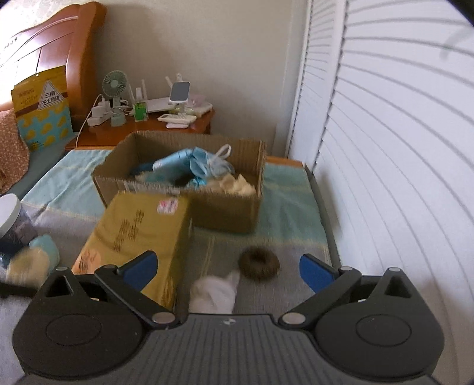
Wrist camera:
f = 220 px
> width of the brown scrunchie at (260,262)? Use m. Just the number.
0.043
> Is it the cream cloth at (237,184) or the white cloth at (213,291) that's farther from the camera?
cream cloth
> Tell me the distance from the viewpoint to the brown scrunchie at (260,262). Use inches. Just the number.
8.9
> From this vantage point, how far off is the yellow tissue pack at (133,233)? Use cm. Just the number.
19.2
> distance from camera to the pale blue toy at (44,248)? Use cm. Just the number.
18.8
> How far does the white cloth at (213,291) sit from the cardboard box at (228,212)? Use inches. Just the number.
3.8
